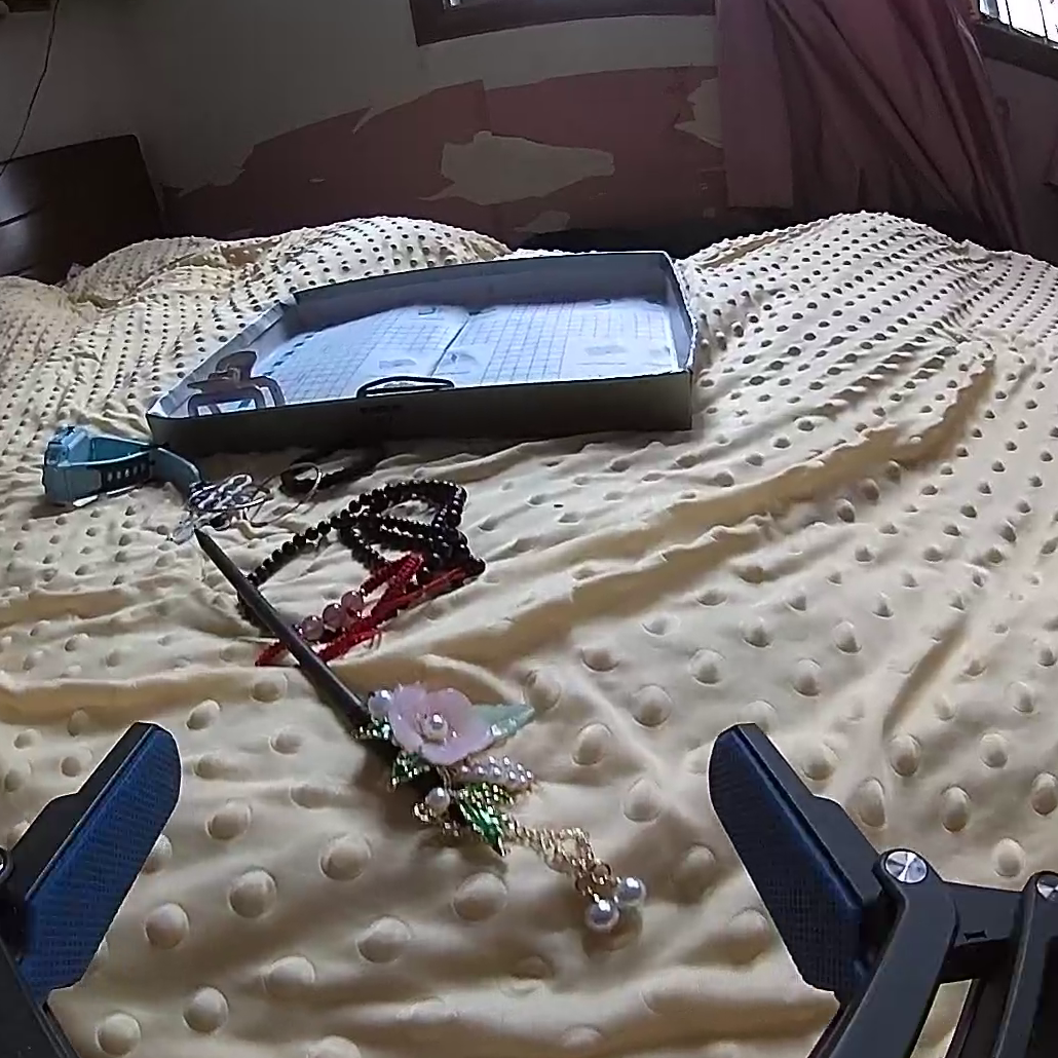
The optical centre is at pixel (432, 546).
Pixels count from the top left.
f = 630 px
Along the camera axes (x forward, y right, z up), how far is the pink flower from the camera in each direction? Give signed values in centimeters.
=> 14.8, 0.0, -4.2
